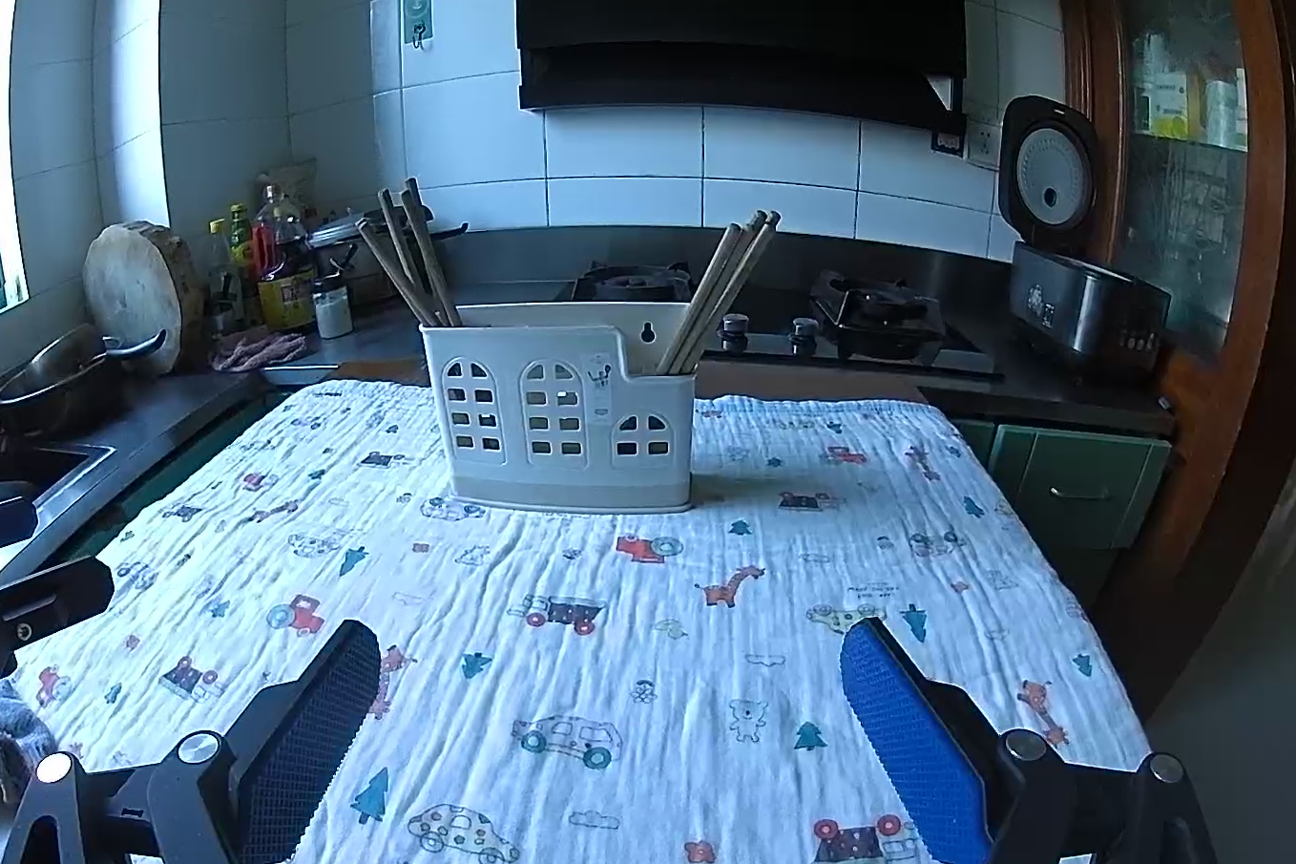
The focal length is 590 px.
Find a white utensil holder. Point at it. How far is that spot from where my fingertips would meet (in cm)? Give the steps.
Where the fingertips would meet: at (610, 625), depth ≈ 12.9 cm
White utensil holder: at (552, 405), depth ≈ 40.6 cm
Ahead = object depth − fingertip depth = 40.6 − 12.9 = 27.7 cm
Right of the fingertips ≈ -3.8 cm
Down from the fingertips ≈ -7.7 cm
Distance = √(ahead² + right² + down²) = √(27.7² + (-3.8)² + (-7.7)²) = 29.0 cm
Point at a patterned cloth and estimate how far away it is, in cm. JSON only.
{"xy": [610, 810], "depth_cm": 23.0}
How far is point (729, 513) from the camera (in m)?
0.435
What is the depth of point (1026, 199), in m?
0.836
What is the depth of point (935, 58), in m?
0.808
